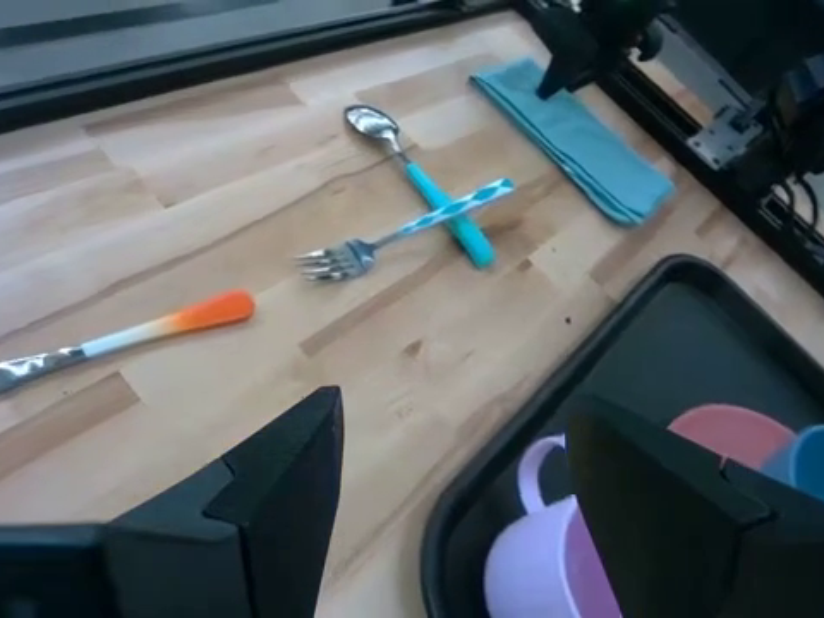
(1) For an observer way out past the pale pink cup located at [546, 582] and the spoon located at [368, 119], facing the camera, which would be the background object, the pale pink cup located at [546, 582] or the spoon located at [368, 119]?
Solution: the pale pink cup
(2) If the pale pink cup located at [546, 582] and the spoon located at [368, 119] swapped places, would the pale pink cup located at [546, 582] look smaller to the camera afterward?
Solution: yes
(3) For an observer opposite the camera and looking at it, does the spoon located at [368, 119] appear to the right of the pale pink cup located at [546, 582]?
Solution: yes
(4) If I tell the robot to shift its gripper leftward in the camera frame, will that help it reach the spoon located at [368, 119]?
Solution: yes
